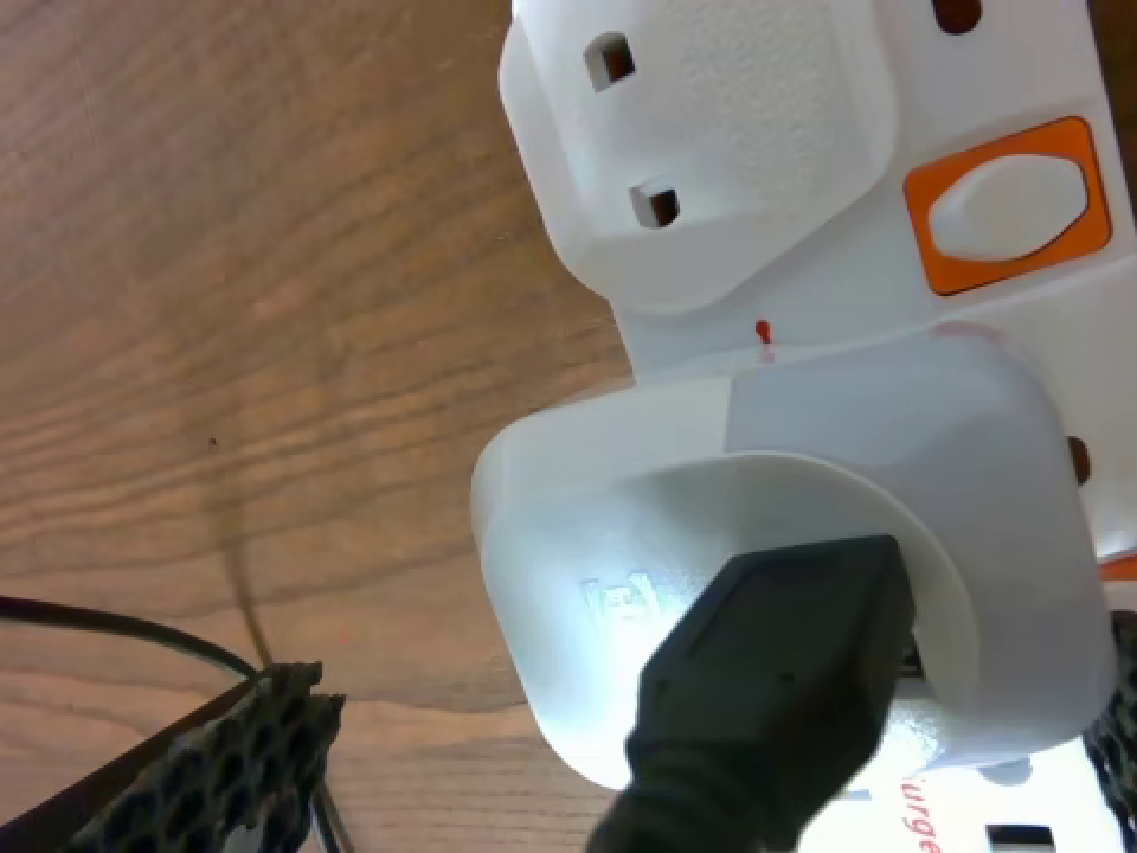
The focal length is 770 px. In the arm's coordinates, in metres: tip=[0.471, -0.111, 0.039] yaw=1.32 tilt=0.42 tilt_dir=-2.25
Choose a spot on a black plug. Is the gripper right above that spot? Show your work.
Black plug: pixel (766, 688)
Going straight down, the gripper lands at: (671, 705)
Error right in the image ≈ 0.021 m
Error up in the image ≈ 0.030 m
Image right, in the arm's axes = (cos(yaw), sin(yaw)) = (cos(1.32), sin(1.32)) = (0.248, 0.969)
Image up, in the arm's axes = (-sin(yaw), cos(yaw)) = (-0.969, 0.248)
Move = error right × image right + error up × image up = 0.021 × (0.248, 0.969) + 0.030 × (-0.969, 0.248) = (-0.024, 0.028) m
New position = tip + move = (0.471, -0.111) + (-0.024, 0.028) = (0.447, -0.083) m
Distance to move = √((-0.024)² + 0.028²) = 0.037 m
Lined up (within 0.02 m)? 0.037 ≥ 0.02, so no
